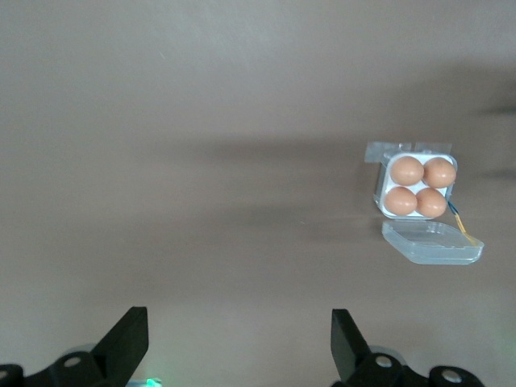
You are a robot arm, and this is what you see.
> What is the current distance between the fingertips and the box seen at x=380, y=194? Round it.
~14 inches
